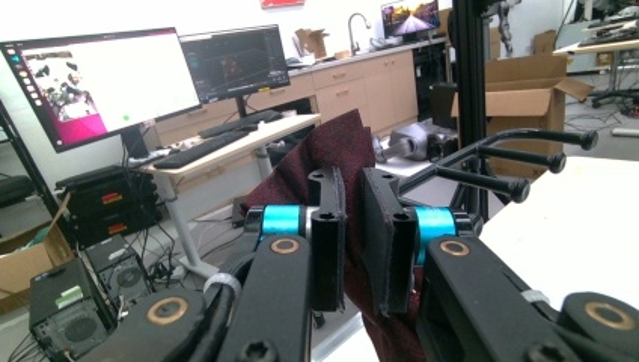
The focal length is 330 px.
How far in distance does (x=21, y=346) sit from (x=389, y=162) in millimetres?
2273

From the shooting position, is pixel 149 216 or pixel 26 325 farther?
pixel 149 216

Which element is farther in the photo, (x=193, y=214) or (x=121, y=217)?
(x=121, y=217)

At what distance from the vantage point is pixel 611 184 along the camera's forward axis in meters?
0.50

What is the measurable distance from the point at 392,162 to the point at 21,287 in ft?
7.61

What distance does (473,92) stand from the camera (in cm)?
127.1

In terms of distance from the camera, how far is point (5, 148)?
204.1 centimetres

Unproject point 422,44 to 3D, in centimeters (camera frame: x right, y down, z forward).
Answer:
(108.9, -144.3, 344.9)

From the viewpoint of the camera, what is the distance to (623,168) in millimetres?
573

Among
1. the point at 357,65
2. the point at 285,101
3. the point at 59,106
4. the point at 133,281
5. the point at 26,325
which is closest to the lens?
the point at 59,106

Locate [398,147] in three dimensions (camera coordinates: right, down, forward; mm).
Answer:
(574, -247, 2388)

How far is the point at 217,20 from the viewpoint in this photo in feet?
8.62

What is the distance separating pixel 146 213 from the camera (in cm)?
231.9

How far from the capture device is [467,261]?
65 millimetres

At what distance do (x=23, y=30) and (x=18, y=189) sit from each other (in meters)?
0.96

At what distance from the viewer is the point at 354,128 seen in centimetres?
13.1

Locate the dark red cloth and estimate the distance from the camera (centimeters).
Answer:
(336, 156), 12.6 centimeters

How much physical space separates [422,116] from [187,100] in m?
2.81
